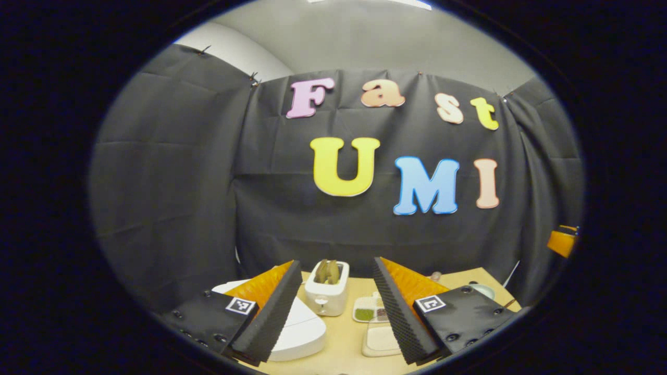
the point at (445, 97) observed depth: 68.3cm
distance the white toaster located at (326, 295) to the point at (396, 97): 109.9cm
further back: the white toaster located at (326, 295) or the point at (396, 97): The point at (396, 97)
